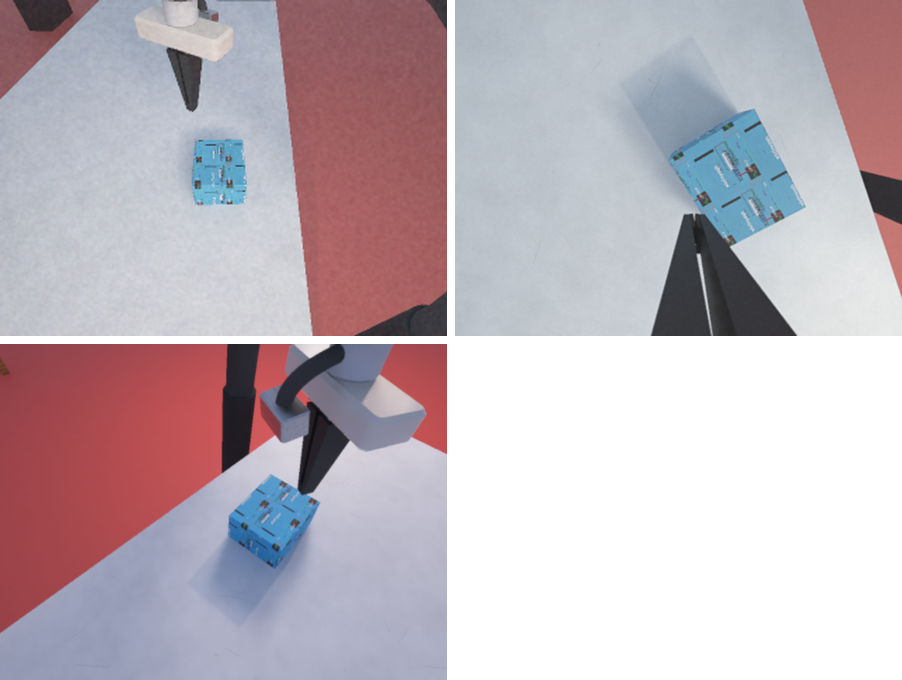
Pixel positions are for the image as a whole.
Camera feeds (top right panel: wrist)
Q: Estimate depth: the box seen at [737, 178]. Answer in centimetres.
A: 22.3 centimetres
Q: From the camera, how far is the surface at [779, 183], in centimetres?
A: 22.3 centimetres
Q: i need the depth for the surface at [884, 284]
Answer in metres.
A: 0.314 metres
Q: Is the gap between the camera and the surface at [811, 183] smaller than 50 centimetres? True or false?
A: True
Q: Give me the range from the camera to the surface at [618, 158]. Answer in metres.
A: 0.290 metres
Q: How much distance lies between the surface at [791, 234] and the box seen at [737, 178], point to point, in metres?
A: 0.153 metres
